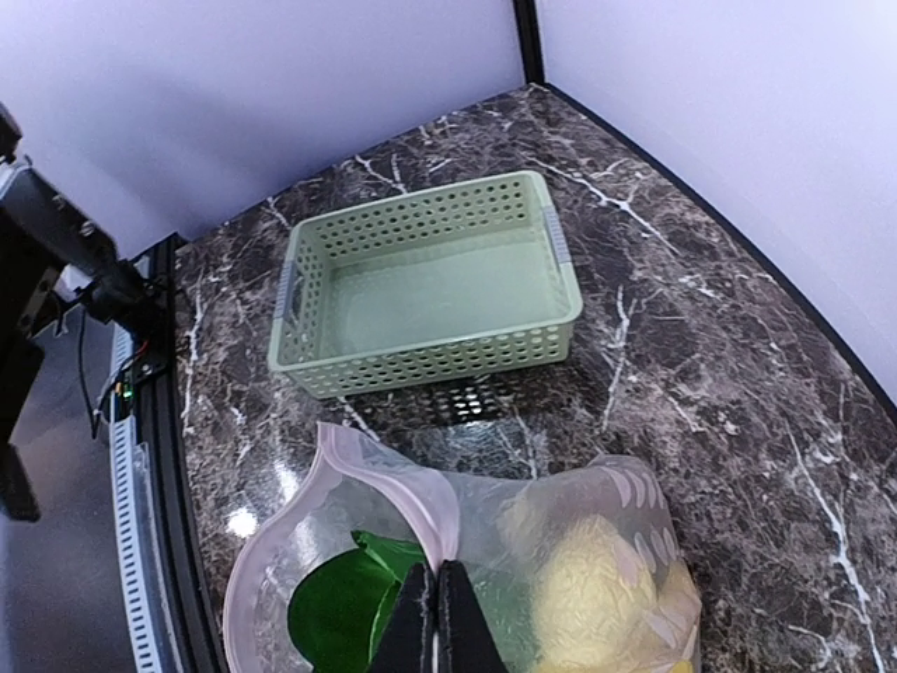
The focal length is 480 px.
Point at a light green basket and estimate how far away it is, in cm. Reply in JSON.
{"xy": [440, 283], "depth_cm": 55.1}
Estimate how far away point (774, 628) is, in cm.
27.9
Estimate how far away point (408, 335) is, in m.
0.52
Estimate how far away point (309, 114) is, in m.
0.72
